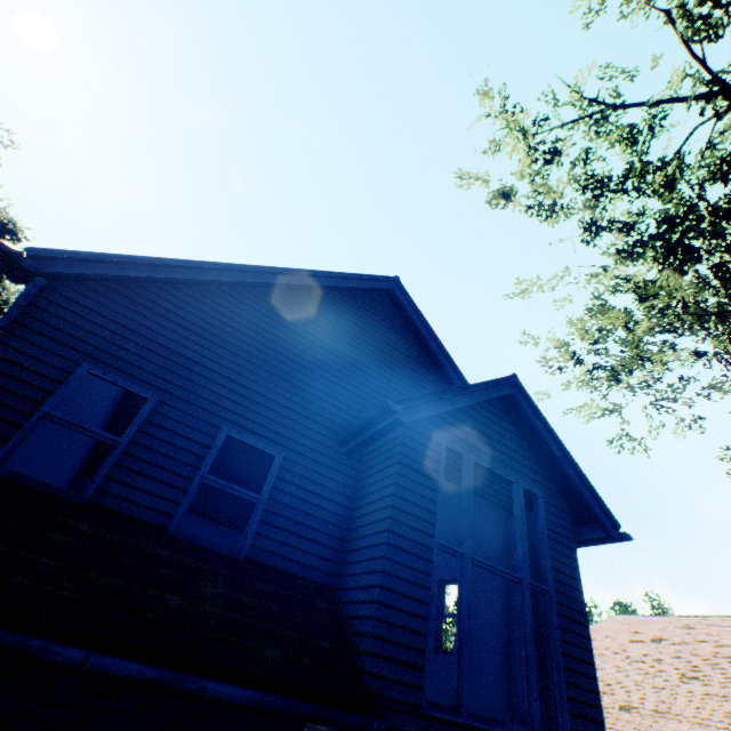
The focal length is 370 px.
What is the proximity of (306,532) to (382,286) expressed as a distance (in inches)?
224

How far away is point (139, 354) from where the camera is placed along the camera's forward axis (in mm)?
5430

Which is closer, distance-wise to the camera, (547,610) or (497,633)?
(547,610)

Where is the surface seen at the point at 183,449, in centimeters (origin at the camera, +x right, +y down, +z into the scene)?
(-255, 118, 512)

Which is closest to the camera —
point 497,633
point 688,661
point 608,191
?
point 497,633

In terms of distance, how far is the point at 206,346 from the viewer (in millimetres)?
6059

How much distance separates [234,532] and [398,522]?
11.3 m

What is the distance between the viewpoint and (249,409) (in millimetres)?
5930

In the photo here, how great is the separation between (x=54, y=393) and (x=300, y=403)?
3378 millimetres

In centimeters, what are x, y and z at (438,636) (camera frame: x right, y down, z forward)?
(178, 666, 898)

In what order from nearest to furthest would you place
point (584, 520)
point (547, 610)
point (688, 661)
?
point (547, 610), point (584, 520), point (688, 661)

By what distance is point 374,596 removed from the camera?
4457mm

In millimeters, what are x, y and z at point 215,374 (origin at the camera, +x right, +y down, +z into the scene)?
(-2429, 139, 5910)

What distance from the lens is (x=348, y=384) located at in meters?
7.31

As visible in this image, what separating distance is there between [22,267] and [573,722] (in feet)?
31.5

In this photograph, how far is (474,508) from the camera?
390 inches

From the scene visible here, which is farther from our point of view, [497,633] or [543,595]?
[497,633]

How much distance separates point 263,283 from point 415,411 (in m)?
3.75

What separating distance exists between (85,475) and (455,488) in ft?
40.3

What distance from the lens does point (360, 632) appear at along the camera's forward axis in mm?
4348

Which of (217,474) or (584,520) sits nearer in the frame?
(584,520)

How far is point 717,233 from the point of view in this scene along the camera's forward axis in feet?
29.8

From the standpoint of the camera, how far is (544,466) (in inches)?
292
